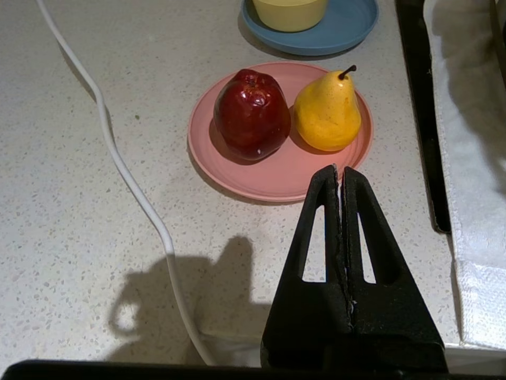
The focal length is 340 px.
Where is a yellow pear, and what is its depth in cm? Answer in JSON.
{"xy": [328, 117], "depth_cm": 33.6}
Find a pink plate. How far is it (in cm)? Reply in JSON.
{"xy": [271, 180], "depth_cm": 35.7}
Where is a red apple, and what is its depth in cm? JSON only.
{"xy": [252, 119], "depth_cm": 31.6}
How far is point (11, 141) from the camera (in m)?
0.387
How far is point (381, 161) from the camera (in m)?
0.374
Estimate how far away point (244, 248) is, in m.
0.323
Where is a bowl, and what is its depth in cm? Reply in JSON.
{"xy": [276, 16], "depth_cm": 46.5}
